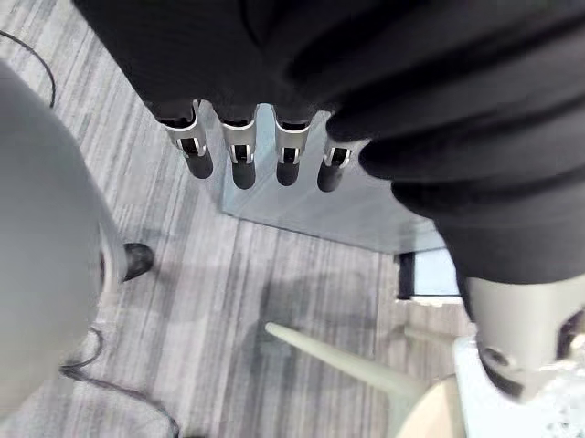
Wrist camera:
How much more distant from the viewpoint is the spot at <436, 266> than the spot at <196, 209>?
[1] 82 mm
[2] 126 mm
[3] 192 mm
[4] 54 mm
2
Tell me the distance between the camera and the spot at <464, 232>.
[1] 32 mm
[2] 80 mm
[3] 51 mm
2
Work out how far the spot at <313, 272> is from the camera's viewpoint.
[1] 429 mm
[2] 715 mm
2
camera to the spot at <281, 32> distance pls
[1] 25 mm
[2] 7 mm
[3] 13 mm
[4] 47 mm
4
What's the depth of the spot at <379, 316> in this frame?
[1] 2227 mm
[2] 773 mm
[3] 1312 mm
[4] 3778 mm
2
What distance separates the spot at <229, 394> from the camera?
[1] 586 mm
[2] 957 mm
1
